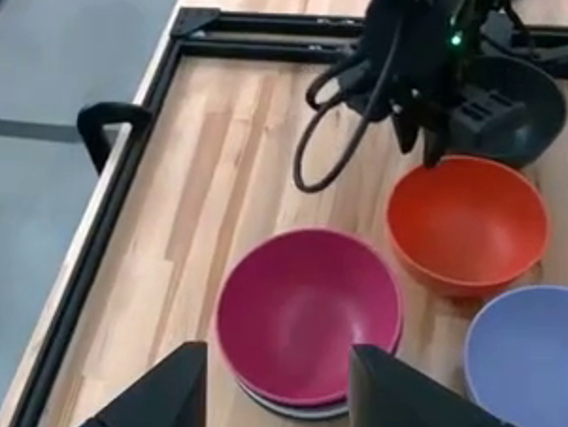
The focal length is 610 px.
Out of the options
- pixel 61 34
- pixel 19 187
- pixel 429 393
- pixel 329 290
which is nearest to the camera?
pixel 429 393

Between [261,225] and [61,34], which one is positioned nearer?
[261,225]

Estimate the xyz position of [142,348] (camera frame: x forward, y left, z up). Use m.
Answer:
(0.614, 0.147, -0.139)

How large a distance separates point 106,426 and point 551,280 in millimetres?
640

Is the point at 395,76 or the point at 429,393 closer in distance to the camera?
the point at 429,393

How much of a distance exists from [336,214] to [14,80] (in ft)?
6.46

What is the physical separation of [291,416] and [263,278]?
0.12 m

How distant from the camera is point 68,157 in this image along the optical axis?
6.612 ft

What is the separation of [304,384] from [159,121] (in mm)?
432

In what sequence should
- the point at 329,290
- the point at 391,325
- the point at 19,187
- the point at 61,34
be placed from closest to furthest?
the point at 391,325 → the point at 329,290 → the point at 19,187 → the point at 61,34

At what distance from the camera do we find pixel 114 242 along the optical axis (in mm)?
696

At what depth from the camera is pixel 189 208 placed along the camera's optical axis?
71.9cm

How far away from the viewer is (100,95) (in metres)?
2.19

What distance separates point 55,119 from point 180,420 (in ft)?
7.32

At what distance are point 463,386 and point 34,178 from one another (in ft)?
5.68

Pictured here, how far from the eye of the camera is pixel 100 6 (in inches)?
98.69

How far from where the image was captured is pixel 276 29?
2.907 ft

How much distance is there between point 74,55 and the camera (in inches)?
91.78

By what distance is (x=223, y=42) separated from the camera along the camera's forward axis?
34.42 inches

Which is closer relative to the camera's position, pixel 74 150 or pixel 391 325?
pixel 391 325

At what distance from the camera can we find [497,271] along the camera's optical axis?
0.62m

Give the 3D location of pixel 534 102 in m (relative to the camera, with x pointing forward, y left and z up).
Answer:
(0.700, -0.271, 0.118)

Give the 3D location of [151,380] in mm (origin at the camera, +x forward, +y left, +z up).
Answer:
(86, 19, -24)
